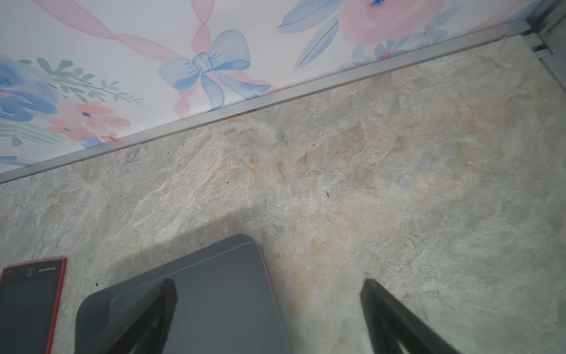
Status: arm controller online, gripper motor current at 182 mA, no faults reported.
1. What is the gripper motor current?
The gripper motor current is 182 mA.
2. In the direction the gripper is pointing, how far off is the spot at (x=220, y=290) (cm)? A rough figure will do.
Counting only the direction the gripper points, the spot at (x=220, y=290) is ahead of the jaw tips by 11 cm.
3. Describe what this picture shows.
A gripper's blurry dark fingers are over a mottled stone-look surface with a dark grey rounded-corner object, a black item with a red edge, and a floral-patterned backdrop.
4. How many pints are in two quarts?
Four pints
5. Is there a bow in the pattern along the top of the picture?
Yes, there is a blue bow in the floral pattern.
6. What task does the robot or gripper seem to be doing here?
Possibly reaching toward a dark grey object
